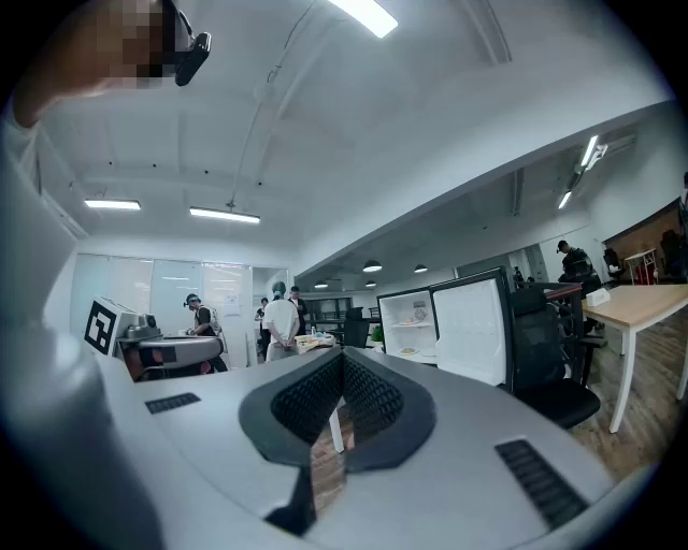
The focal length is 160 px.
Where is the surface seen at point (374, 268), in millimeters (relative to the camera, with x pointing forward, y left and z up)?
(4386, -815, 99)

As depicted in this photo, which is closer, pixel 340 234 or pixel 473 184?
pixel 473 184

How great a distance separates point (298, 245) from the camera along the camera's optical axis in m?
4.181

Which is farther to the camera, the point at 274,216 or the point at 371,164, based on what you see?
the point at 274,216

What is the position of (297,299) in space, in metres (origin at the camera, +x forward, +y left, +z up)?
(3.696, 1.110, -0.645)

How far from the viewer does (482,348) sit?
1.608ft

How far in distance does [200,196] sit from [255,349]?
358.0 cm

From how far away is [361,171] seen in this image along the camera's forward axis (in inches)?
95.20

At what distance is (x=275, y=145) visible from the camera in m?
2.206

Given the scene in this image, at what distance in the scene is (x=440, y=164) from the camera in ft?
4.774

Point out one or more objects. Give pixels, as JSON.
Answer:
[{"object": "fridge", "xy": [431, 322]}]

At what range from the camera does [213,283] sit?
2.965 meters

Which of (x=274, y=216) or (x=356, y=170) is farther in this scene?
(x=274, y=216)

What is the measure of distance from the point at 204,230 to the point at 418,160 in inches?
170.22

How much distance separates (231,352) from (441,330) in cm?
385.5

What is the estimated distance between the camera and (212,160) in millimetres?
2050

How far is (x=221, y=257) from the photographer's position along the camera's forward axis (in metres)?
3.180

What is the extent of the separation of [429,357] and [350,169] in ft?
9.774
